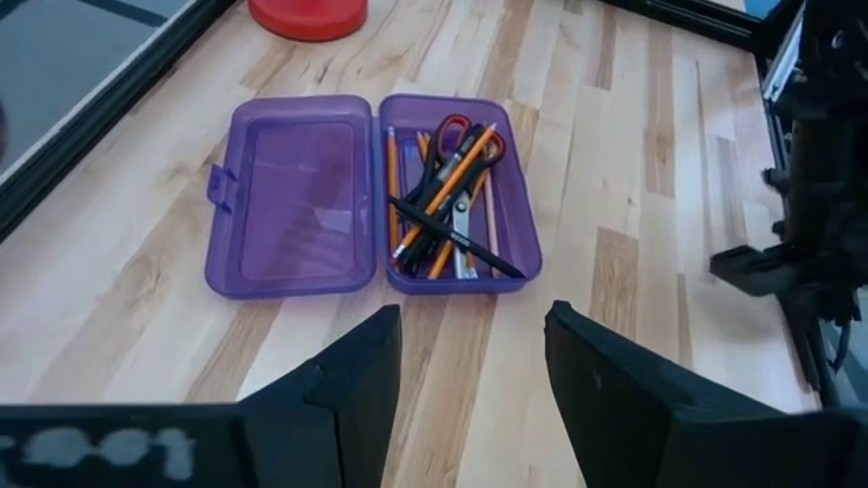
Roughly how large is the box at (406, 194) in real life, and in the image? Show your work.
Real span ~ 29.0 cm
Endpoints: (209, 199), (526, 191)
Span in the image = sqrt((526 - 209)**2 + (199 - 191)**2) = 317 px
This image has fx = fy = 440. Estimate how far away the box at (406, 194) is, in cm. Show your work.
Depth = focal length * real span / span in the image = 440 * 29.0 / 317 = 40.3 cm
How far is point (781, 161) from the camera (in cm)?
58.0
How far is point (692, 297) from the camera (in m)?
0.444
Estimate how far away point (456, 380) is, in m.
0.361
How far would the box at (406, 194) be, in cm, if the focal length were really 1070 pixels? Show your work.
Depth = focal length * real span / span in the image = 1070 * 29.0 / 317 = 97.9 cm
